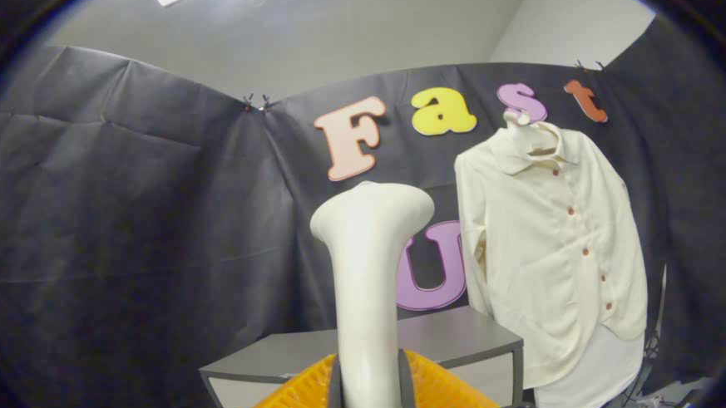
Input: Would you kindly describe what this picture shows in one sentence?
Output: An orange gripper holds up a smooth cream object with a wide, flared top, in front of a grey table, a hanging cream shirt and a black backdrop with colourful letters on it.
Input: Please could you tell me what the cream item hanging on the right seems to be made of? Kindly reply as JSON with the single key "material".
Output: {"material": "fabric"}
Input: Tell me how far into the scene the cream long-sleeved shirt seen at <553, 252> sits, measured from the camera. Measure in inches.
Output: Approx. 17 in.
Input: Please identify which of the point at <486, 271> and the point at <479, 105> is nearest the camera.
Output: The point at <486, 271>.
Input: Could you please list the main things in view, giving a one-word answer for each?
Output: Shirt, letters, backdrop, table, gripper, handheld
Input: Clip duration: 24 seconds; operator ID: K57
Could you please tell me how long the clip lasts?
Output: 24 seconds
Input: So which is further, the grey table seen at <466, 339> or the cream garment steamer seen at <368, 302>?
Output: The grey table.
